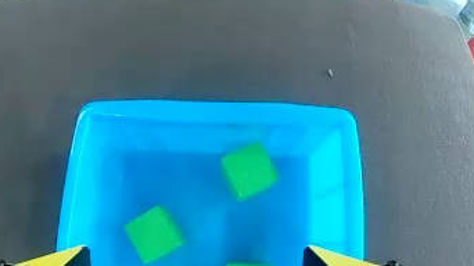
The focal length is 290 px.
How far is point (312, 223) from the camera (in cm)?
20.4
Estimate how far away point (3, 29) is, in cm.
30.3
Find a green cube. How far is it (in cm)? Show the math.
Location: (153, 233)
Endpoints: (142, 215), (166, 254)
Apparent size = √((166 − 142)² + (254 − 215)²) = 46 px
Physical size ≈ 3.1 cm
Depth = focal length × physical size ÷ apparent size = 290 × 3.1 ÷ 46 = 19.5 cm
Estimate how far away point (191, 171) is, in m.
0.226
